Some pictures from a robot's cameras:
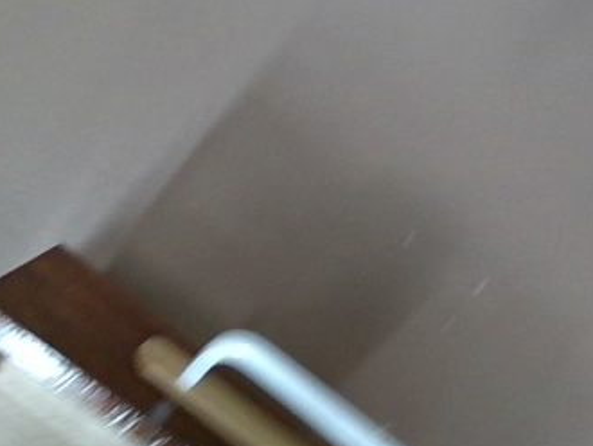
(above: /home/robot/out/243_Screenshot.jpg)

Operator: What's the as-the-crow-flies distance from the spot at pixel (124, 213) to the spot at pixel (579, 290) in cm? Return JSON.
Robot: {"result_cm": 28.7}
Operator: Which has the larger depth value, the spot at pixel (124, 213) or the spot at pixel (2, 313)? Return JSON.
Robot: {"result": "spot at pixel (124, 213)"}
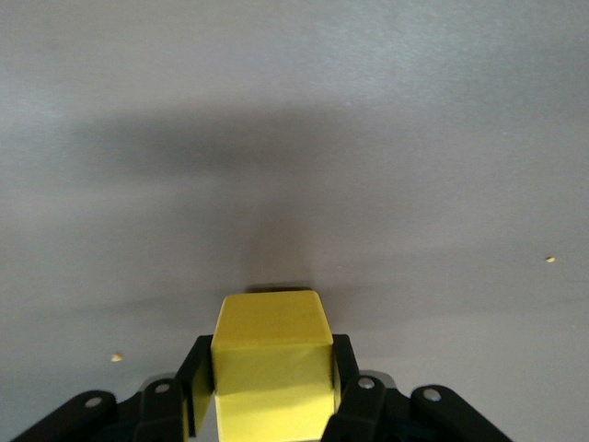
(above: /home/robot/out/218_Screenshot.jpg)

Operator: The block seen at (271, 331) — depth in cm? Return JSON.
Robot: {"result_cm": 15.3}
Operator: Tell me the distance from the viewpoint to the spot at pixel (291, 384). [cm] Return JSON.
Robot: {"result_cm": 14.9}
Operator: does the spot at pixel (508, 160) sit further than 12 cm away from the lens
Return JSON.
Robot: {"result": true}
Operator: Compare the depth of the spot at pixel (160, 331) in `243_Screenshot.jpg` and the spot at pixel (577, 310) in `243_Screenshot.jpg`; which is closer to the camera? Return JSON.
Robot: {"result": "spot at pixel (160, 331) in `243_Screenshot.jpg`"}
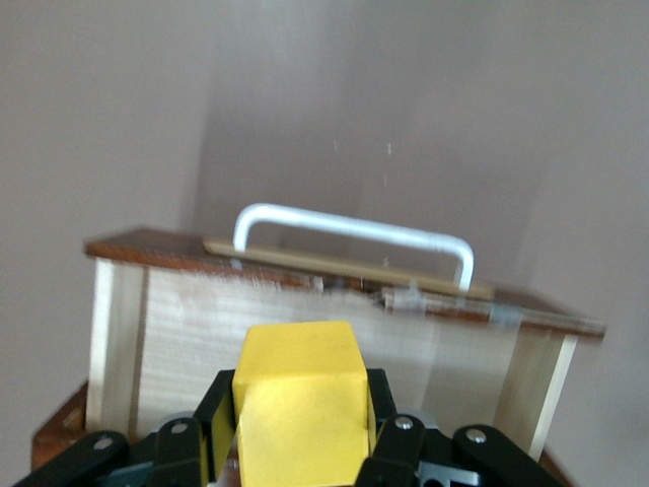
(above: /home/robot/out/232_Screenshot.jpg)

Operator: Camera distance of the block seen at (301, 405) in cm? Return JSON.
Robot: {"result_cm": 15.0}
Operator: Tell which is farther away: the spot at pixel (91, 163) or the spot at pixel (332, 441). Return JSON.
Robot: {"result": "spot at pixel (91, 163)"}
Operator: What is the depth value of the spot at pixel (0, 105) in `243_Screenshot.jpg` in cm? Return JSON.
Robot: {"result_cm": 43.5}
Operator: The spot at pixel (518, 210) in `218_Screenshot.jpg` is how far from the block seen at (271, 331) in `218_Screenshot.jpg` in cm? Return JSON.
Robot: {"result_cm": 13.4}
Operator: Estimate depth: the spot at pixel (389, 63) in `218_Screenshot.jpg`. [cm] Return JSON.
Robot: {"result_cm": 15.7}
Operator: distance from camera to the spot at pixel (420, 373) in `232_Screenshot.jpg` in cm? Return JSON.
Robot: {"result_cm": 30.8}
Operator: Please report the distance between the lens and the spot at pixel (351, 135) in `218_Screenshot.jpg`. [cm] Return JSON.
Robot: {"result_cm": 16.8}
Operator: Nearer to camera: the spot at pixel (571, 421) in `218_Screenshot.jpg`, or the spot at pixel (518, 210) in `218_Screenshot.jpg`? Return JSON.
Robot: {"result": "spot at pixel (518, 210) in `218_Screenshot.jpg`"}
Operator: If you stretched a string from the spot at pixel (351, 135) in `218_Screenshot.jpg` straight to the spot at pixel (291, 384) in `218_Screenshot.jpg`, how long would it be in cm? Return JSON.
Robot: {"result_cm": 11.4}
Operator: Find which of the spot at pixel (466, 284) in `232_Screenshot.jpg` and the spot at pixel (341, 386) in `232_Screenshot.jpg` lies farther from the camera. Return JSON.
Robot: {"result": "spot at pixel (466, 284) in `232_Screenshot.jpg`"}
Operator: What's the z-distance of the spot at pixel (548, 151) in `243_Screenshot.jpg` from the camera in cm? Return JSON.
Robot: {"result_cm": 40.0}
